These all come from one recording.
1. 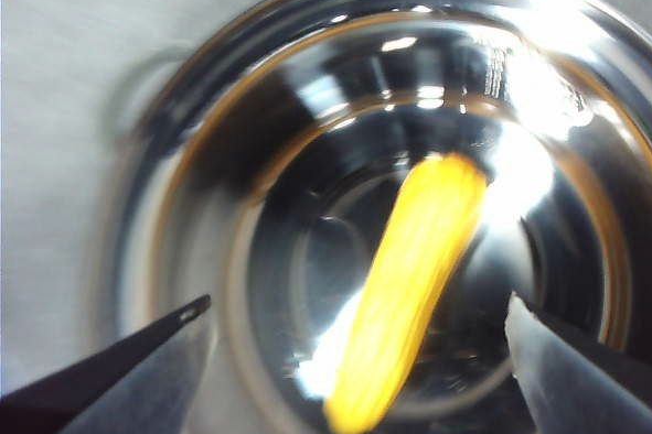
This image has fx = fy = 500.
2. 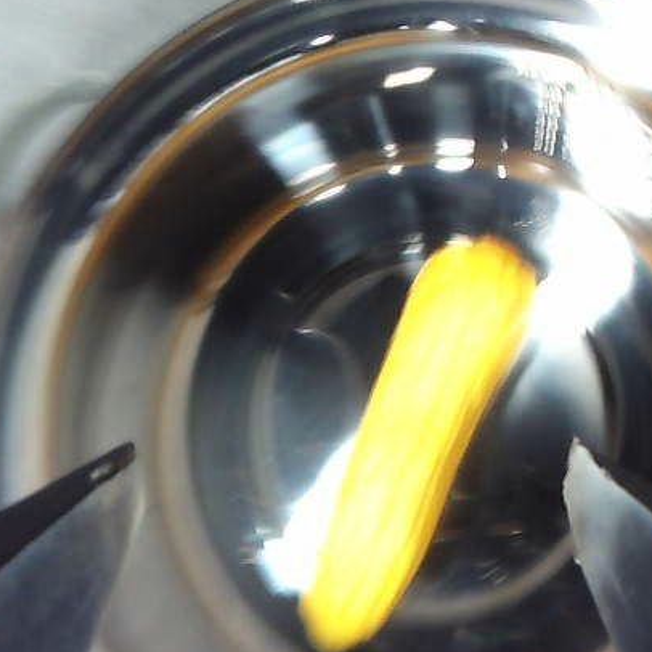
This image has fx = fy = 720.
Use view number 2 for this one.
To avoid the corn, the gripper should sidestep left.
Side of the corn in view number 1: right.
